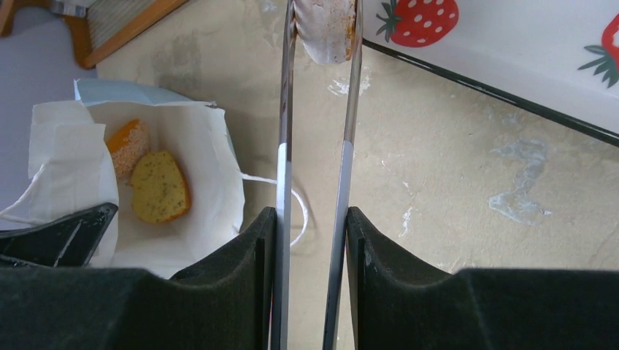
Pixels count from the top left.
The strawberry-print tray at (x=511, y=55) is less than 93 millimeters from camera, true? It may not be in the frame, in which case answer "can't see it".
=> No
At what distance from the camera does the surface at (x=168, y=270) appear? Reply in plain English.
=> Somewhere near 407 millimeters.
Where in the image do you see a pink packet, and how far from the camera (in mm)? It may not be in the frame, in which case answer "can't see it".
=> can't see it
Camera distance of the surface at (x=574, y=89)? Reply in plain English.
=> 186 millimeters, roughly.
